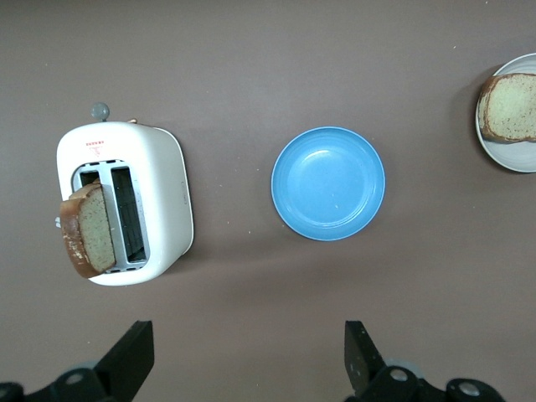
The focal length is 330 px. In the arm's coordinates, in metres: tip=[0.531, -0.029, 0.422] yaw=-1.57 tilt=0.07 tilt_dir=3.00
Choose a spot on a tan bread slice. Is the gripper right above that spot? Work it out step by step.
Tan bread slice: at (82, 213)
Where the gripper would land: (267, 200)
Offset right in the image ~ -0.209 m
Offset up in the image ~ 0.021 m, ignoring height (the point only appears below the landing spot because of the viewpoint)
Image right, in the arm's axes = (cos(yaw), sin(yaw)) = (cos(-1.57), sin(-1.57)) = (0.001, -1.000)
Image up, in the arm's axes = (-sin(yaw), cos(yaw)) = (1.000, 0.001)
Move = offset right * image right + offset up * image up = -0.209 * (0.001, -1.000) + 0.021 * (1.000, 0.001) = (0.021, 0.209) m
Target = tip + move = (0.531, -0.029) + (0.021, 0.209) = (0.552, 0.180) m
Length of the move = sqrt(0.021**2 + 0.209**2) = 0.210 m
Lined up (within 0.02 m)? 0.210 >= 0.02, so no
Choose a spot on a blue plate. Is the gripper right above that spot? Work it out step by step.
Blue plate: at (328, 175)
Where the gripper would land: (267, 200)
Offset right in the image ~ 0.110 m
Offset up in the image ~ 0.043 m
Image right, in the arm's axes = (cos(yaw), sin(yaw)) = (cos(-1.57), sin(-1.57)) = (0.001, -1.000)
Image up, in the arm's axes = (-sin(yaw), cos(yaw)) = (1.000, 0.001)
Move = offset right * image right + offset up * image up = 0.110 * (0.001, -1.000) + 0.043 * (1.000, 0.001) = (0.043, -0.110) m
Target = tip + move = (0.531, -0.029) + (0.043, -0.110) = (0.574, -0.139) m
Length of the move = sqrt(0.043**2 + (-0.110)**2) = 0.118 m
Lined up (within 0.02 m)? 0.118 >= 0.02, so no
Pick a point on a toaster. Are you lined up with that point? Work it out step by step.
Toaster: at (136, 159)
Where the gripper would land: (267, 200)
Offset right in the image ~ -0.166 m
Offset up in the image ~ 0.081 m
Image right, in the arm's axes = (cos(yaw), sin(yaw)) = (cos(-1.57), sin(-1.57)) = (0.001, -1.000)
Image up, in the arm's axes = (-sin(yaw), cos(yaw)) = (1.000, 0.001)
Move = offset right * image right + offset up * image up = -0.166 * (0.001, -1.000) + 0.081 * (1.000, 0.001) = (0.081, 0.166) m
Target = tip + move = (0.531, -0.029) + (0.081, 0.166) = (0.612, 0.137) m
Length of the move = sqrt(0.081**2 + 0.166**2) = 0.185 m
Lined up (within 0.02 m)? 0.185 >= 0.02, so no
